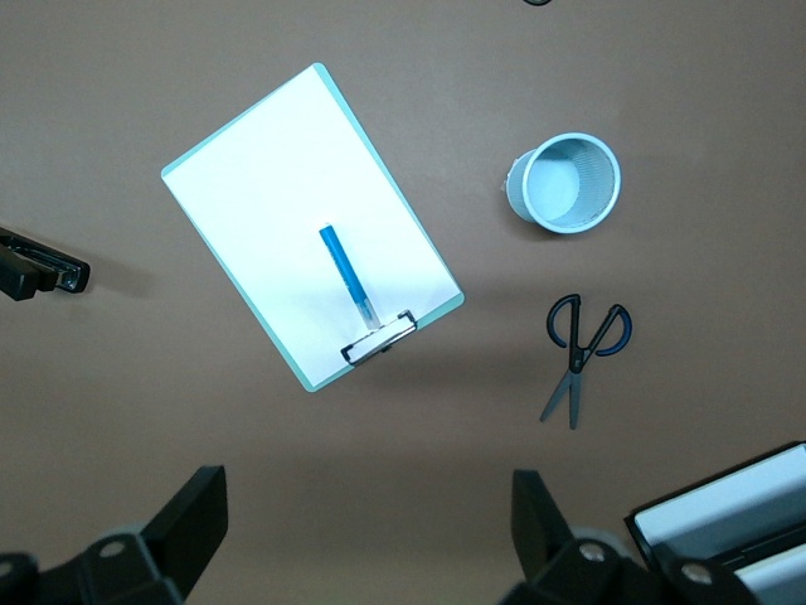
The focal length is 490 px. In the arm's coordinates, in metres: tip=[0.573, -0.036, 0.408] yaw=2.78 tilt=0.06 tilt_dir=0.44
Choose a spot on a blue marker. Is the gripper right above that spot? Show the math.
Blue marker: at (329, 236)
Going straight down, the gripper lands at: (407, 301)
Error right in the image ≈ -0.085 m
Error up in the image ≈ 0.076 m
Image right, in the arm's axes = (cos(yaw), sin(yaw)) = (cos(2.78), sin(2.78)) = (-0.935, 0.354)
Image up, in the arm's axes = (-sin(yaw), cos(yaw)) = (-0.354, -0.935)
Move = error right × image right + error up × image up = -0.085 × (-0.935, 0.354) + 0.076 × (-0.354, -0.935) = (0.053, -0.101) m
Target = tip + move = (0.573, -0.036) + (0.053, -0.101) = (0.626, -0.137) m
Distance to move = √(0.053² + (-0.101)²) = 0.114 m
Lined up (within 0.02 m)? 0.114 ≥ 0.02, so no
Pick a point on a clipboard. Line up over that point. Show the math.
Clipboard: at (292, 169)
Going straight down, the gripper lands at: (407, 301)
Error right in the image ≈ -0.126 m
Error up in the image ≈ 0.149 m
Image right, in the arm's axes = (cos(yaw), sin(yaw)) = (cos(2.78), sin(2.78)) = (-0.935, 0.354)
Image up, in the arm's axes = (-sin(yaw), cos(yaw)) = (-0.354, -0.935)
Move = error right × image right + error up × image up = -0.126 × (-0.935, 0.354) + 0.149 × (-0.354, -0.935) = (0.065, -0.184) m
Target = tip + move = (0.573, -0.036) + (0.065, -0.184) = (0.638, -0.220) m
Distance to move = √(0.065² + (-0.184)²) = 0.195 m
Lined up to begin with (within 0.02 m)? 0.195 ≥ 0.02, so no
